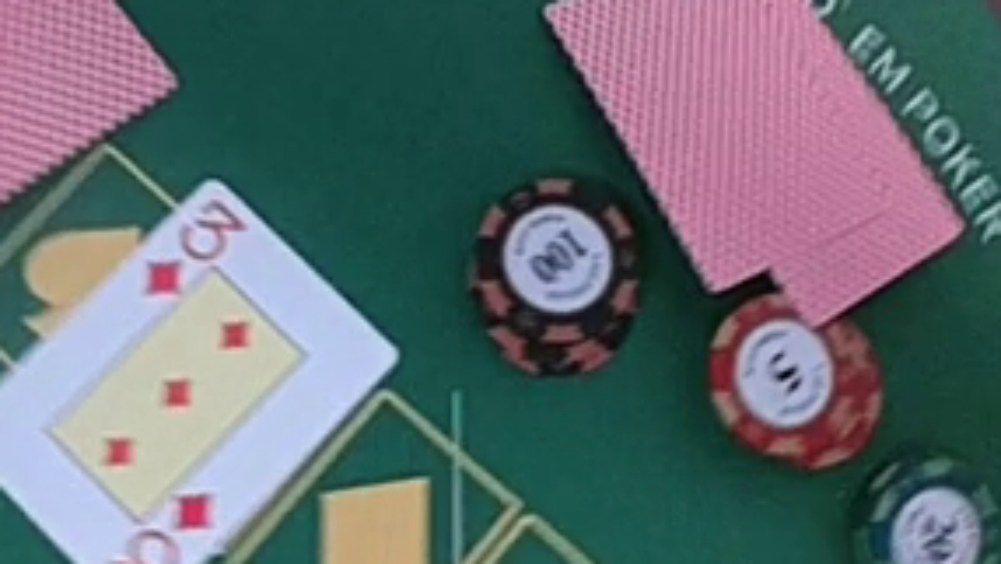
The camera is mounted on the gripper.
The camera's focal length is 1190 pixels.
<question>To move the card @ [155, 422] onto the spot of the green chip @ [925, 537] by the shortest path, which way does it go in the image, left or right?</question>
<answer>right</answer>
<question>Working rightmost-first in the camera view, which should be grasped before the other, the card @ [155, 422] or the green chip @ [925, 537]?</question>
<answer>the green chip</answer>
